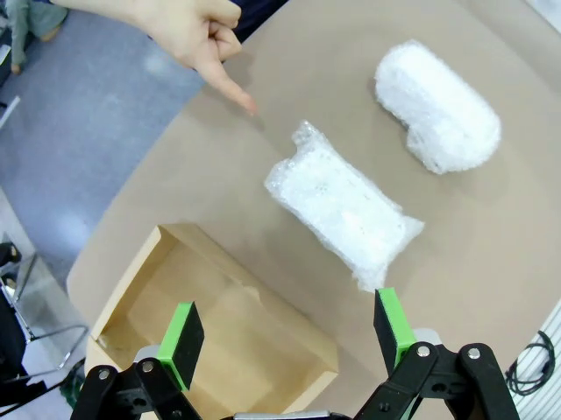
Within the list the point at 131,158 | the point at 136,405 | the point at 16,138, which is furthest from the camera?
the point at 16,138

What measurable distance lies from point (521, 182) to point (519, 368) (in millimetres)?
400

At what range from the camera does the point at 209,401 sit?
383 mm

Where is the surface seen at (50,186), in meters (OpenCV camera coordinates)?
(-1.370, -0.168, 1.516)

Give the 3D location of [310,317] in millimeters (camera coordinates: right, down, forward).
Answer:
(34, 128, 384)

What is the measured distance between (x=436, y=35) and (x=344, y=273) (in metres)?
0.356

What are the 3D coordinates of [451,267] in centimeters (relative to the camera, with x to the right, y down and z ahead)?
(21.3, 6.6, 36.1)

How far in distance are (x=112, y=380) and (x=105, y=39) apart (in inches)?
81.39

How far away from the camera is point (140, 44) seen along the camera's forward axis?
1.468 metres

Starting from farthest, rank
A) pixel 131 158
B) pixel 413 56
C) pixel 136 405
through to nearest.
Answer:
pixel 131 158
pixel 413 56
pixel 136 405

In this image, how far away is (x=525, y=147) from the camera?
13.62 inches

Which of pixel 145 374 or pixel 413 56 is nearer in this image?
pixel 145 374

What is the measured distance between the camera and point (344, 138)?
0.380 meters

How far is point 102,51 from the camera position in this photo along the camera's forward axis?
150.0cm

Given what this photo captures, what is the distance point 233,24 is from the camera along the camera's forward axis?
0.866ft

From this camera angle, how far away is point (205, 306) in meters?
0.399

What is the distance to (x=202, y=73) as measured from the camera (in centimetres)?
26.0

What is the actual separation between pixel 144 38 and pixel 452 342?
1892 mm

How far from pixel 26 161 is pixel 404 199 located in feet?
7.186

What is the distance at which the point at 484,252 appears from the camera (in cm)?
35.5

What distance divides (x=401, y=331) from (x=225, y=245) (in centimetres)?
31.5

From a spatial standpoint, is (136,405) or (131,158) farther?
(131,158)

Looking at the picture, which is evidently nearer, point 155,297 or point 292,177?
point 292,177
